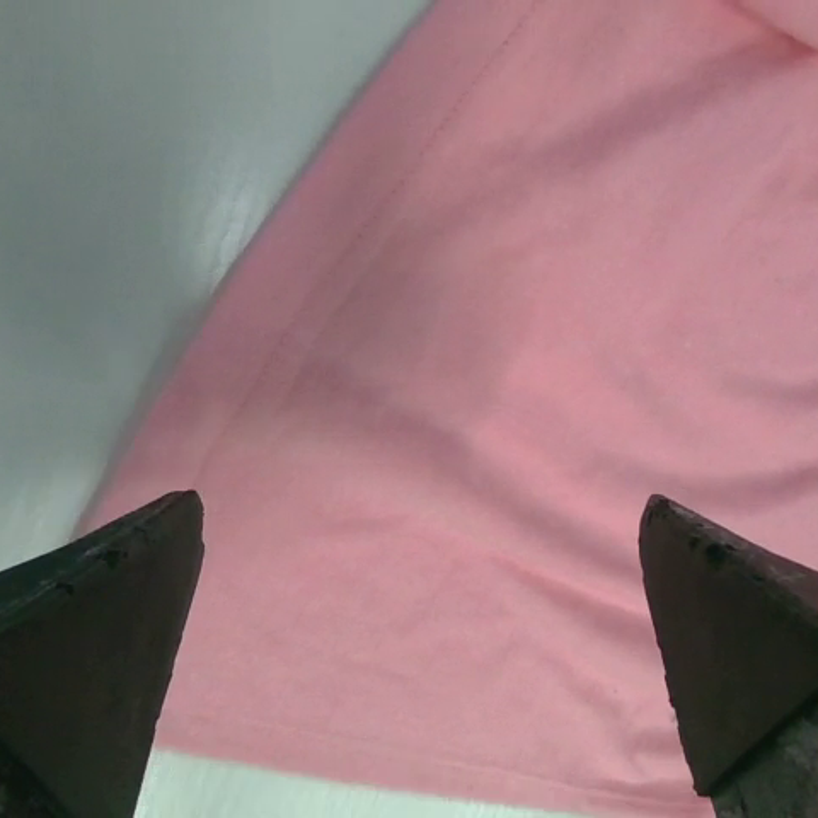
(1) how far from the pink cloth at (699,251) are the gripper tips right now
Report lengths in centimetres.
Solution: 11.4 centimeters
